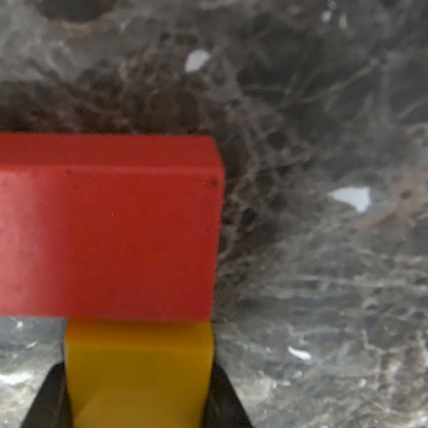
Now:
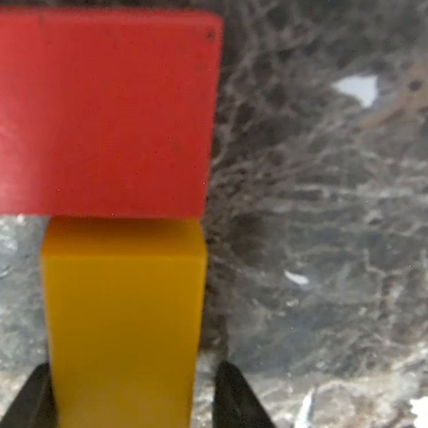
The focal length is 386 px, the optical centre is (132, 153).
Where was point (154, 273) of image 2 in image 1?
[167, 366]
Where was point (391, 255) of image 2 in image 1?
[388, 335]
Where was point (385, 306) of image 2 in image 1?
[384, 379]
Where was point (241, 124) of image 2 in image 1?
[245, 225]
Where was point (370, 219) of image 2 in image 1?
[367, 305]
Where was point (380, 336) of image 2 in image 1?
[380, 405]
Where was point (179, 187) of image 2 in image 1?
[188, 298]
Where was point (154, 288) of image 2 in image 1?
[166, 377]
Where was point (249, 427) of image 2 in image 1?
on the gripper
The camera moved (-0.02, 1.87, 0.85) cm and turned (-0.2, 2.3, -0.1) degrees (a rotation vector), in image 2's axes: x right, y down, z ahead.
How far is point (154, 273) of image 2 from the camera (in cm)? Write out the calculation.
In image 1: (167, 366)
Lens distortion: small, but non-square pixels can throw off triangulation
Estimated depth ~ 6.6 cm
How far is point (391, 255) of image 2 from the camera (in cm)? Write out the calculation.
In image 1: (388, 335)
Lens distortion: small, but non-square pixels can throw off triangulation
Estimated depth ~ 8.3 cm
